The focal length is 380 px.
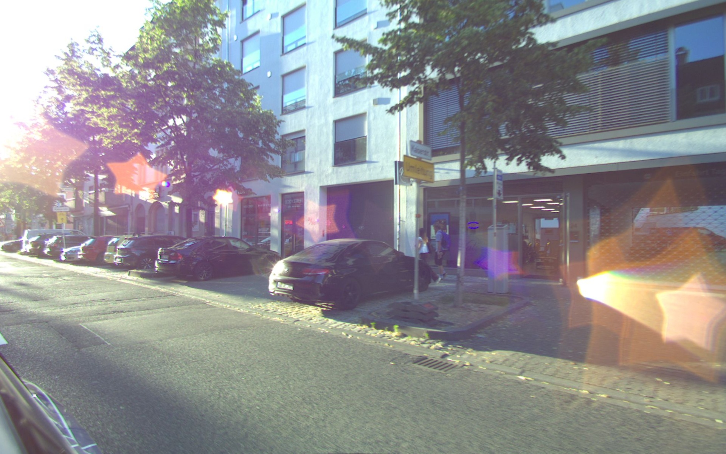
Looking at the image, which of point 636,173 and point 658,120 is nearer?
point 658,120

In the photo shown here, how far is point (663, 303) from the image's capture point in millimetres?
7869

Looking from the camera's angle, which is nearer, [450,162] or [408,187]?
[450,162]

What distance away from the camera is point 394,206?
14.3 meters

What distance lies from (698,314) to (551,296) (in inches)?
100

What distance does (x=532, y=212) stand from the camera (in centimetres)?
2926

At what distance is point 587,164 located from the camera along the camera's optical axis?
10.1 metres

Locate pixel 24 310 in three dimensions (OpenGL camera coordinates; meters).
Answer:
(-6.50, -1.62, -7.37)

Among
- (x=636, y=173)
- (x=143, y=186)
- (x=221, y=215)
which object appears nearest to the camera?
(x=636, y=173)

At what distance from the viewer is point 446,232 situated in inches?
452

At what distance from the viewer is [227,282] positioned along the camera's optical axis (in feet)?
40.5

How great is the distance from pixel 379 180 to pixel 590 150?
23.7ft

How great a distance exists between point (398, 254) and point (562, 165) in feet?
17.8

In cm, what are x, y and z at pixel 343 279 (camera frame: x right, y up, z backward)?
(-26, -101, -737)

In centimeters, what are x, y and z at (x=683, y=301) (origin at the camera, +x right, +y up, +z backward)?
(687, -155, -795)

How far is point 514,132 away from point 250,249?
32.0ft

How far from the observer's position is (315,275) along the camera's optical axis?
7266 millimetres

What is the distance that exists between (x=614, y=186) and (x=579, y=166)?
3.48 m

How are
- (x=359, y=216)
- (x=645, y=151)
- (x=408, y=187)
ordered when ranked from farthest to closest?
1. (x=359, y=216)
2. (x=408, y=187)
3. (x=645, y=151)

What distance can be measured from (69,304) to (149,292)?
2005 millimetres

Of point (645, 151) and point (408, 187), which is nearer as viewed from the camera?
point (645, 151)

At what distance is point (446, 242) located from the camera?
1143 centimetres

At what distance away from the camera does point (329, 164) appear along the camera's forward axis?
16.6 metres
